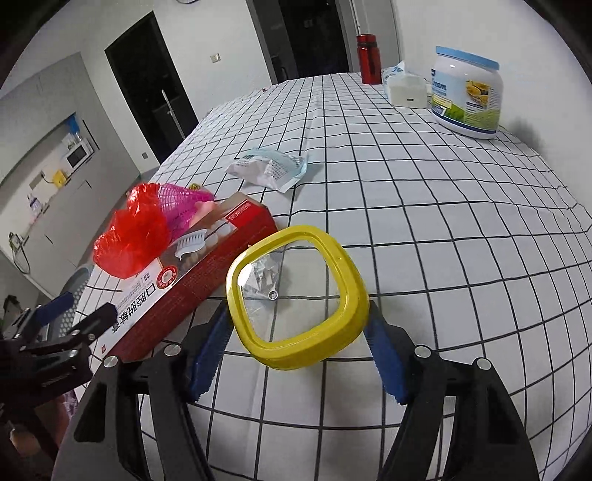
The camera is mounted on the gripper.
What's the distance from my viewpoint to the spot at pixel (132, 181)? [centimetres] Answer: 245.8 cm.
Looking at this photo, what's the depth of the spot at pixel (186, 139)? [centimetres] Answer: 55.1 cm.
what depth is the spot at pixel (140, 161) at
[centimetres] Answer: 243.6 cm.
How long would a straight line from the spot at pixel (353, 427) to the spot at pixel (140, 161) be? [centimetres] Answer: 349.6 cm.
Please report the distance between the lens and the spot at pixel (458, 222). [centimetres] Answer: 17.9 cm.
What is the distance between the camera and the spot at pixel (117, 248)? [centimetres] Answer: 17.5 cm.
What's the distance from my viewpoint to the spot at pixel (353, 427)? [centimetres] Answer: 10.5 cm.
